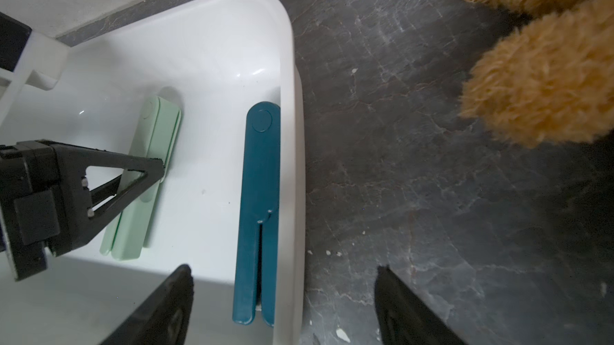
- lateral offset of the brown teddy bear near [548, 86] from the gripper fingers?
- Right by 0.093m.
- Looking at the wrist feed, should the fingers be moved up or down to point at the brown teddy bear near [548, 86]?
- Up.
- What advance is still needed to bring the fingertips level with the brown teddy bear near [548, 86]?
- 0.021m.
